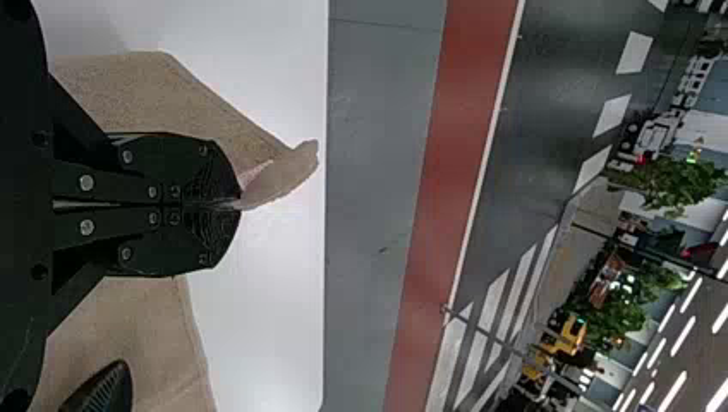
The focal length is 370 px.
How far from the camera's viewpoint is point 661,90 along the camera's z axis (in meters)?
8.729

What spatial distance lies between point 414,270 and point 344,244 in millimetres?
929

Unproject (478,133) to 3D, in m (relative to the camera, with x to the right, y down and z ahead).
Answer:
(0.842, -0.529, 2.745)

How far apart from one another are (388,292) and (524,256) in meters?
3.128

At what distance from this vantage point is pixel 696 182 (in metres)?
7.096

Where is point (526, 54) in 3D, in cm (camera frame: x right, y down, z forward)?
(125.2, -116.4, 285.6)

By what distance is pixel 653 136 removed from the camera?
7447 millimetres

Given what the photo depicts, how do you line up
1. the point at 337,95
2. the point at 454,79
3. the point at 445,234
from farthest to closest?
the point at 445,234, the point at 454,79, the point at 337,95

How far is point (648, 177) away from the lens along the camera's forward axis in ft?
23.497

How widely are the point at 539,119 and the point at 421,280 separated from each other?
2.006 metres

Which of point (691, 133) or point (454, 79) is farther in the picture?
point (691, 133)

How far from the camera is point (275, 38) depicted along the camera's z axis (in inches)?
15.89

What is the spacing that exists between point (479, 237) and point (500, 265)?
1025 millimetres

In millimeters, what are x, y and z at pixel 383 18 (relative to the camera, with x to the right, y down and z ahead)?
(86, -819, 1624)

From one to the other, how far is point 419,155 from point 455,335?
103.39 inches

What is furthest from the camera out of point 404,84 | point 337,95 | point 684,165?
point 684,165

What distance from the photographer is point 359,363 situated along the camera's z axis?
268.0 centimetres

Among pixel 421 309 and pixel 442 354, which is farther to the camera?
pixel 442 354

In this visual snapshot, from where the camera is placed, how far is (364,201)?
2.039 metres

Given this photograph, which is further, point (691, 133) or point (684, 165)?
point (691, 133)

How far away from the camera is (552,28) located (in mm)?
3041

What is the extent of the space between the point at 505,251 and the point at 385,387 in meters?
2.111

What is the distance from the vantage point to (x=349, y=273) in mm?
2180
